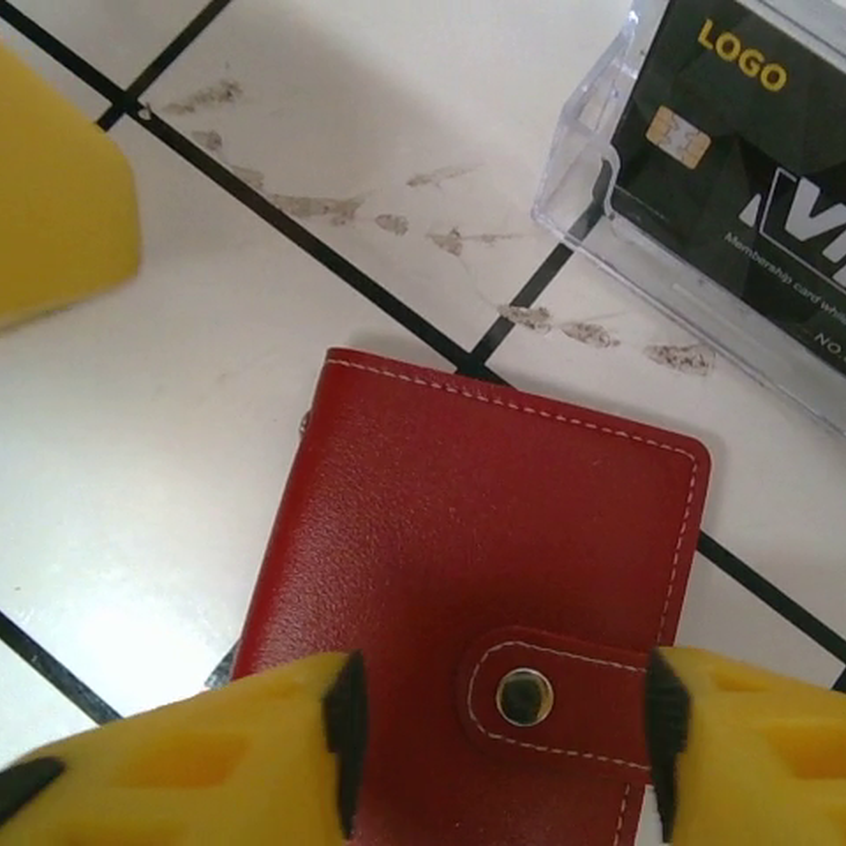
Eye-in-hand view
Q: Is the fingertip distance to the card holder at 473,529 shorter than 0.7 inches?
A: No
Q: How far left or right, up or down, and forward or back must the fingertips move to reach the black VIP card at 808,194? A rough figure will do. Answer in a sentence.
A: Move 2 inches to the right, 2 inches up and 2 inches forward.
